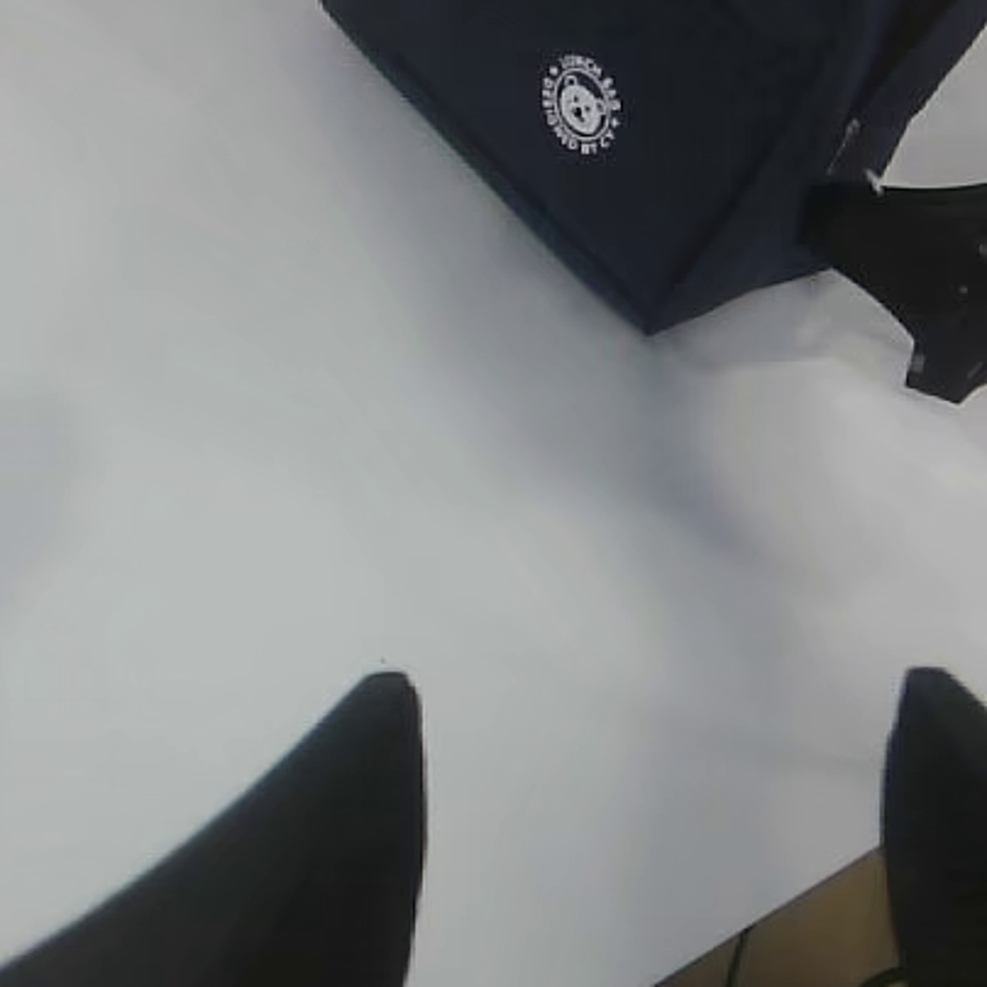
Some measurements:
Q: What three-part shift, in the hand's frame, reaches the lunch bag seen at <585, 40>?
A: left 0.021 m, then up 0.053 m, then forward 0.314 m
